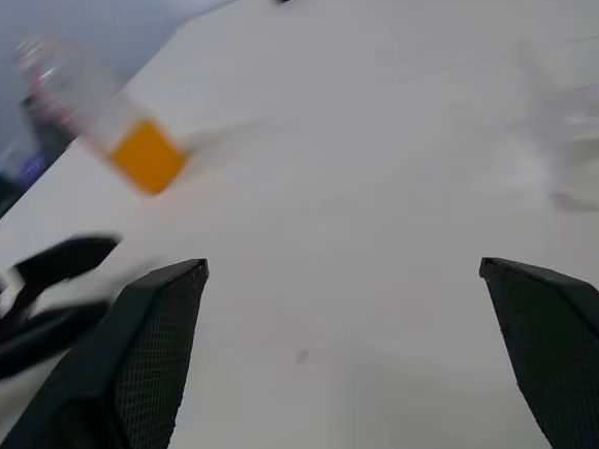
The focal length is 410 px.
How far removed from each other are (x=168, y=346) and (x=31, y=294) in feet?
0.891

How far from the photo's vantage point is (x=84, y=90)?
32.9 cm

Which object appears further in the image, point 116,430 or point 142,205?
point 142,205

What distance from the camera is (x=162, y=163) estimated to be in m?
0.390

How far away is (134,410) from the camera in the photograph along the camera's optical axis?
61mm

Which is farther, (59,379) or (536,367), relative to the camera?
(536,367)

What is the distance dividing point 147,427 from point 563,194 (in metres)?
0.191

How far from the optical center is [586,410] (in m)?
0.065

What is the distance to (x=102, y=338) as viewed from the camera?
2.48 inches

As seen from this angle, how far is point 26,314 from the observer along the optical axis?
0.916 feet

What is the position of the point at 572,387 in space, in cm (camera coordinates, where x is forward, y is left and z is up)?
(6.8, -4.7, -2.8)

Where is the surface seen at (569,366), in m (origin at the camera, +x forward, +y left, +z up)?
(0.068, -0.047, -0.025)

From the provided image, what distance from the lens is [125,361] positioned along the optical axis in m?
0.059

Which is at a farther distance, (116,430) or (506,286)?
(506,286)

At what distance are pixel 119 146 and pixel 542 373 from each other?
14.36 inches

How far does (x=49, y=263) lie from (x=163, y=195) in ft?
0.410

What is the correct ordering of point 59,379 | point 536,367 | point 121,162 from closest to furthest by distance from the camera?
point 59,379, point 536,367, point 121,162

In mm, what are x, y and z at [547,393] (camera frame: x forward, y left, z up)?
(74, -47, -32)

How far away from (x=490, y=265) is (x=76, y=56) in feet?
1.142

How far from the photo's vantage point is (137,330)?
0.064 meters

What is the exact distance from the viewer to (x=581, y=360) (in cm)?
6.5

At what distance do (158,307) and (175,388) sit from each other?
0.018 m

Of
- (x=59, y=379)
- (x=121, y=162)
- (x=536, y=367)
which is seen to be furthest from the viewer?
(x=121, y=162)
